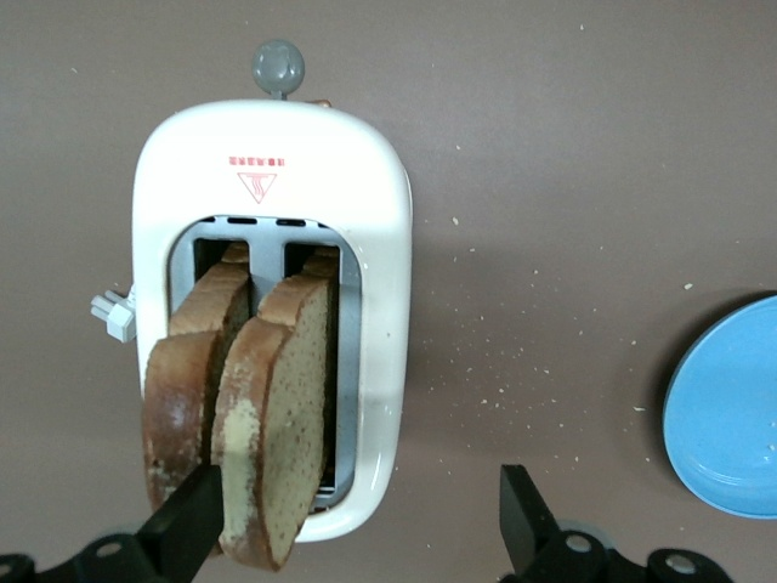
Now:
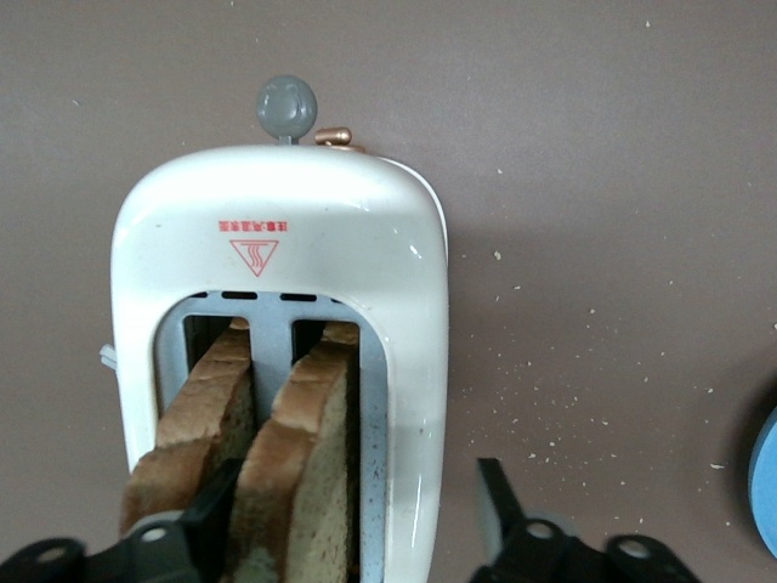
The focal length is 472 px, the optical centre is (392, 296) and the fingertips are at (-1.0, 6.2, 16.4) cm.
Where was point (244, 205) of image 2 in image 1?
[249, 145]
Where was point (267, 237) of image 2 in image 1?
[268, 171]
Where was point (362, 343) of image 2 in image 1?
[341, 262]
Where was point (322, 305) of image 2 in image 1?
[310, 229]
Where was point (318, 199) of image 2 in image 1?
[309, 141]
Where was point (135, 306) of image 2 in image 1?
[155, 226]
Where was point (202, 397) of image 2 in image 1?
[206, 302]
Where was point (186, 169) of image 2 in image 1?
[199, 114]
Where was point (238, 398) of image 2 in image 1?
[235, 309]
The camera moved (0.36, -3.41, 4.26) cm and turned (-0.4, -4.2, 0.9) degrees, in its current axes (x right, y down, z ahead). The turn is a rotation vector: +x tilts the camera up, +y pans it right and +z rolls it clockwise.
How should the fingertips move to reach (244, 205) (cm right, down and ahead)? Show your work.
Same point in image 1: (249, 145)
Lens distortion: small
Corrected for the turn = (249, 145) rotated by (0.4, 4.2, -0.9) degrees = (283, 146)
Parallax in y = 146 - 205 = -59 px
Pixels from centre = 146 - 296 = -150 px
Depth = (focal length * move down - pixels from centre * move ahead) / parallax = (472 * (-3.41) - (-150) * 4.26) / (-59) = (-1609.52 - (-639)) / (-59) = -970.52 / (-59) = 16.4 cm
Right of the camera = (x - centre x) * depth / focal length = (244 - 392) * 16.4 / 472 = -5.1 cm
Down from the camera = (y - centre y) * depth / focal length = (205 - 296) * 16.4 / 472 = -3.2 cm
Offset = (right, down, depth) - fingertips = (-5.1, -3.2, 16.4) - (-1.0, 6.2, 16.4) = (-4.1, -9.4, 0.0) cm
Between the fingers? no
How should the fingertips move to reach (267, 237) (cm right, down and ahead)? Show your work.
Same point in image 1: (268, 171)
Lens distortion: small
Corrected for the turn = (268, 171) rotated by (0.4, 4.2, -0.9) degrees = (302, 171)
Parallax in y = 171 - 237 = -66 px
Pixels from centre = 171 - 296 = -125 px
Depth = (focal length * move down - pixels from centre * move ahead) / parallax = (472 * (-3.41) - (-125) * 4.26) / (-66) = (-1609.52 - (-532.5)) / (-66) = -1077.02 / (-66) = 16.3 cm
Right of the camera = (x - centre x) * depth / focal length = (267 - 392) * 16.3 / 472 = -4.3 cm
Down from the camera = (y - centre y) * depth / focal length = (237 - 296) * 16.3 / 472 = -2.0 cm
Offset = (right, down, depth) - fingertips = (-4.3, -2.0, 16.3) - (-1.0, 6.2, 16.4) = (-3.3, -8.2, -0.1) cm
Between the fingers? no
